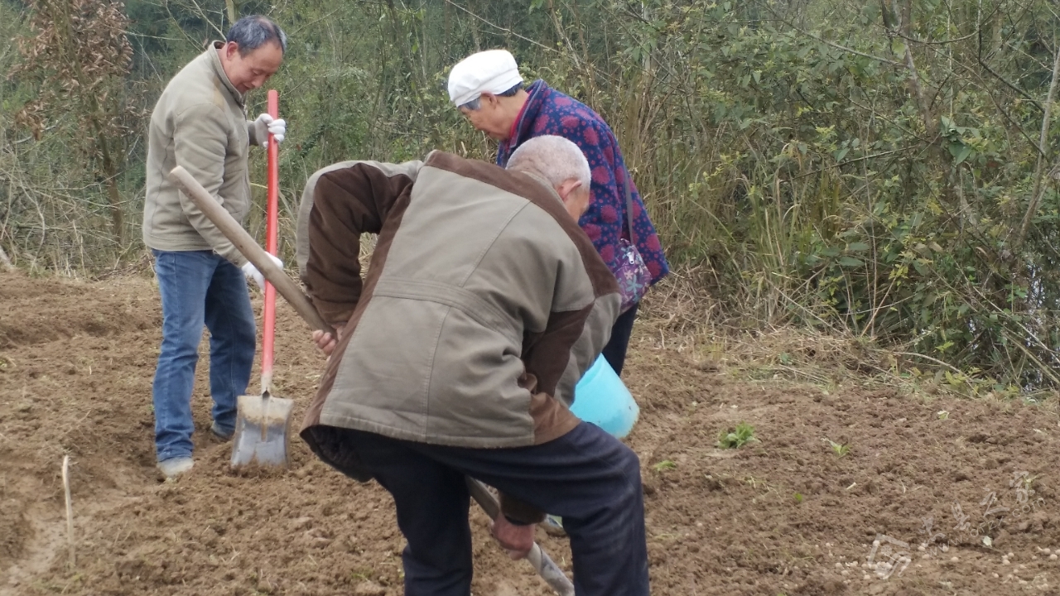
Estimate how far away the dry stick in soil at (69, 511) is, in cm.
303.1
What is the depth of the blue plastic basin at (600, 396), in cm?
354.3
